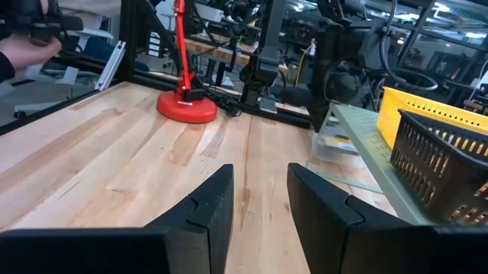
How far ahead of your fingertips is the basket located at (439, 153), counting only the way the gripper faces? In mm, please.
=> I'd say 60 mm.
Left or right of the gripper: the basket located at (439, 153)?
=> Right, judging by the image.
